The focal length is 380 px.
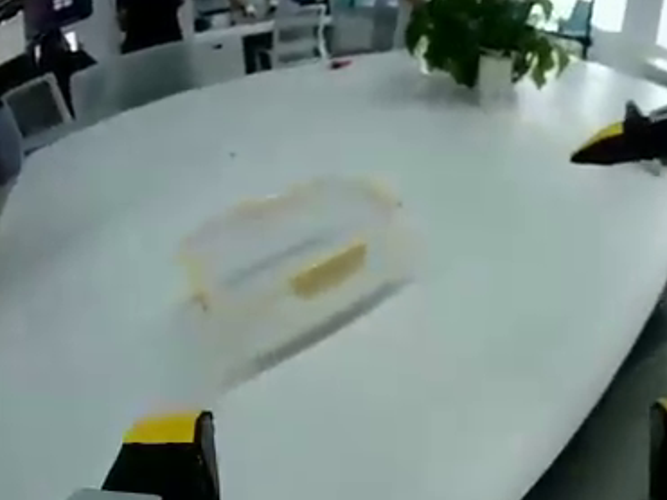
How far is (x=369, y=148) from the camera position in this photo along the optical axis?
582 mm

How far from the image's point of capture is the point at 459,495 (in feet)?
0.630

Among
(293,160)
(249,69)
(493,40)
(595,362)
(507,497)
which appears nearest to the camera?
(507,497)

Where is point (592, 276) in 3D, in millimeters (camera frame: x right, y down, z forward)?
(259, 29, 323)

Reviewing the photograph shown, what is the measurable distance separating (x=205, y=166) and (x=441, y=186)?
0.363 m

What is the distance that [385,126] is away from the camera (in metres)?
0.655

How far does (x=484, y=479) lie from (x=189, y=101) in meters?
1.011

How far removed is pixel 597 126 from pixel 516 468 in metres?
0.787

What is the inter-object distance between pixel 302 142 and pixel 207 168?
0.163 m

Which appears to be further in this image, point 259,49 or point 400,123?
point 259,49

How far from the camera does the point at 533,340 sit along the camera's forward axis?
0.903 ft

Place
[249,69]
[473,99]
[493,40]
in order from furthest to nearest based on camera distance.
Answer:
[249,69] → [473,99] → [493,40]

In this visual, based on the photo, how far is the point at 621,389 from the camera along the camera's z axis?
22.7cm

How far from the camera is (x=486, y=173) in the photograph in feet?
1.644

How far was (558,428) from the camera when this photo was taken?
0.212 meters

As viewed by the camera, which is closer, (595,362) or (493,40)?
(595,362)

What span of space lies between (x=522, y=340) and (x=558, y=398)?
0.060 metres

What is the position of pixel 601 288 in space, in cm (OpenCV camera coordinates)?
(25.9, 4.2, 30.7)

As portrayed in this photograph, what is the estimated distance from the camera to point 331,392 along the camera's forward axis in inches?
10.39

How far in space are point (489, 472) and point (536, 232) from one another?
0.283 metres

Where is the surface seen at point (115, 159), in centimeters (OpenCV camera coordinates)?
(-44.6, -16.7, 65.8)

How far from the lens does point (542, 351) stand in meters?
0.265

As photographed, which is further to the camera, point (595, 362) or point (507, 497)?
point (595, 362)
